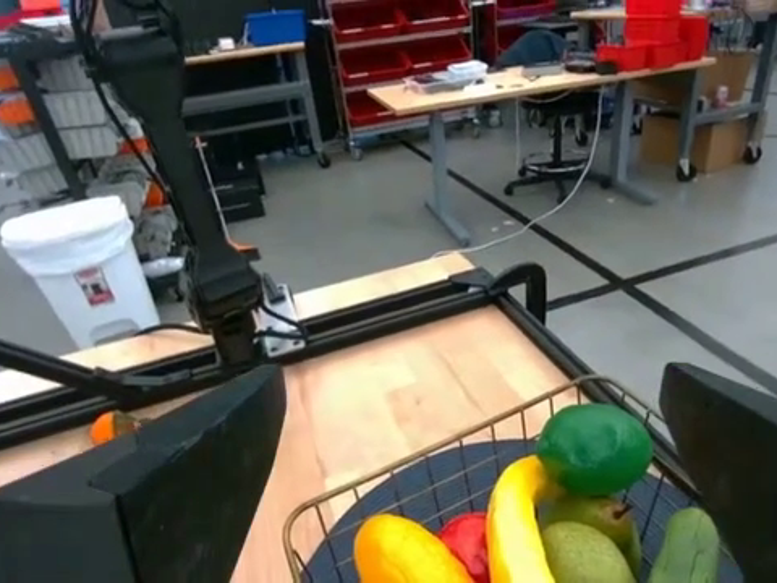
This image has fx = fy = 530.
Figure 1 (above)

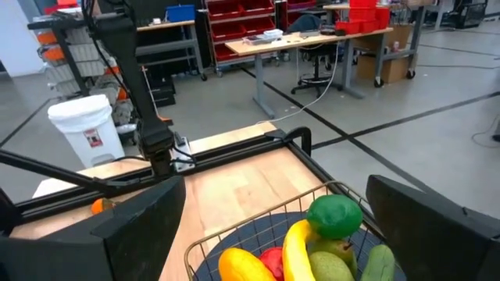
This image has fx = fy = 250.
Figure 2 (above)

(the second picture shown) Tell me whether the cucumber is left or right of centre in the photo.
right
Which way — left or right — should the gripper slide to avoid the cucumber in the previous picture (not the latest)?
left
